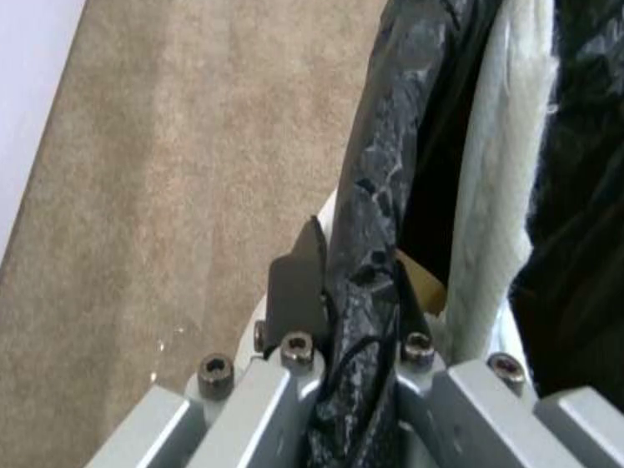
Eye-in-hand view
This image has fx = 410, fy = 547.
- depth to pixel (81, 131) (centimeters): 56
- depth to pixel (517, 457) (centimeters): 7
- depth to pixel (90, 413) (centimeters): 41
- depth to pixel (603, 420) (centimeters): 8
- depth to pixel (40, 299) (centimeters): 45
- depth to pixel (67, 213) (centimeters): 51
